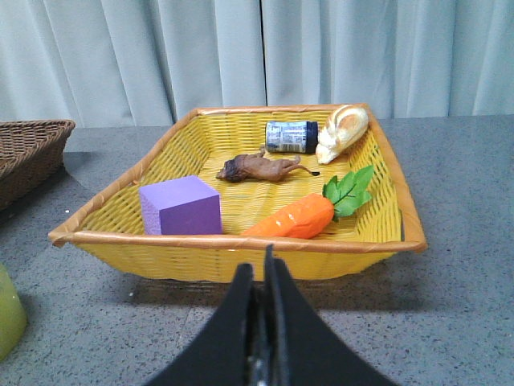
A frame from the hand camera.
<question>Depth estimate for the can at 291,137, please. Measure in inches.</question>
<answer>23.7 inches</answer>
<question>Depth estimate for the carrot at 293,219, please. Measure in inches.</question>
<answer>14.3 inches</answer>
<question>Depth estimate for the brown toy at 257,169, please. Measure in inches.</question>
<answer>20.8 inches</answer>
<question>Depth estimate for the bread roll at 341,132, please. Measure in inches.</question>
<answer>19.7 inches</answer>
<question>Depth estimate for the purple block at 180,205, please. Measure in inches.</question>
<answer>13.2 inches</answer>
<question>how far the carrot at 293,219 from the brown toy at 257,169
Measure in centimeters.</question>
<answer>17.6 centimeters</answer>
